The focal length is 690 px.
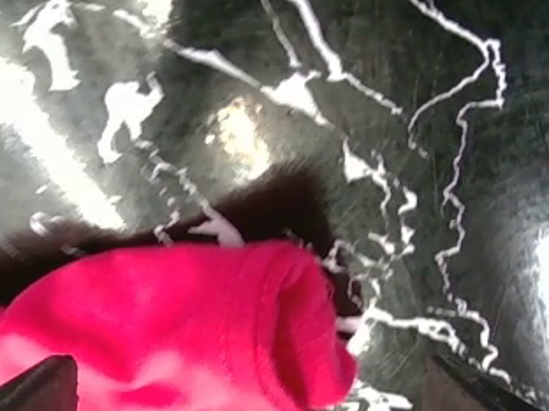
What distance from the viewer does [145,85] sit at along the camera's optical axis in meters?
0.139

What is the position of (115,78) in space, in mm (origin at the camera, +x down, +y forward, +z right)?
(-25, 139, -31)

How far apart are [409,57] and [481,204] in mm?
37

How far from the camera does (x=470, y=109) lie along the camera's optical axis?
132 millimetres

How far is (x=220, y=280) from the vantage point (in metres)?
0.151

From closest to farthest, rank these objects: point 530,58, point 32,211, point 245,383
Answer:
point 530,58
point 245,383
point 32,211

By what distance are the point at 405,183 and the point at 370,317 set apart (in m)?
0.042

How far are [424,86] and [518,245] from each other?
0.144ft

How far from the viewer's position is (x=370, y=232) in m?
0.154

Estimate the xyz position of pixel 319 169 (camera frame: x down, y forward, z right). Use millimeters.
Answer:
(-7, 145, 9)

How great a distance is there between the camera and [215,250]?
0.157 metres

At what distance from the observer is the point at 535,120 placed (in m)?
0.131

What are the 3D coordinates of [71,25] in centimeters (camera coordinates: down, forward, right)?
(-3.4, 13.3, -3.8)

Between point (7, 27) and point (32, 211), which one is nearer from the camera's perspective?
point (7, 27)

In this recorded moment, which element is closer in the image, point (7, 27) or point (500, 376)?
point (7, 27)

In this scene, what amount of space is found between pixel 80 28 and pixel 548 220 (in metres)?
0.101

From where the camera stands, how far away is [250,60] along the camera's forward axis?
0.433 feet

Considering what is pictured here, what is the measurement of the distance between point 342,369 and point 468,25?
0.082 m

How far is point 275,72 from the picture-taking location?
133 millimetres

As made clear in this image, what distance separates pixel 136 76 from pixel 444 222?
7.1 cm

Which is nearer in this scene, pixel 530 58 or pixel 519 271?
pixel 530 58

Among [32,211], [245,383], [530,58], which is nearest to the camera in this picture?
[530,58]

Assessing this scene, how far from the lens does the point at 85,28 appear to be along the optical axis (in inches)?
5.23
